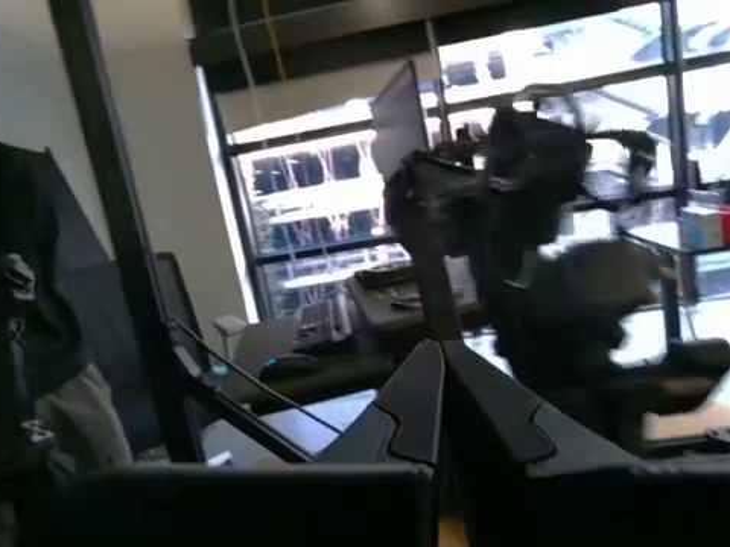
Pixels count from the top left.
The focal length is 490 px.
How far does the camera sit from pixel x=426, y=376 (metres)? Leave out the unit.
0.084
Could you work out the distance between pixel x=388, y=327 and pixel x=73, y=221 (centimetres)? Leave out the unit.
181.8
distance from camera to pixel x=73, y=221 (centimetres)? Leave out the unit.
223.1
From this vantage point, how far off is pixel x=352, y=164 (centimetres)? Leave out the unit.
363.0
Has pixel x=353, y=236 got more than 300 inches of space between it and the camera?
no
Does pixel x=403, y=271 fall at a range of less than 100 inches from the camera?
yes
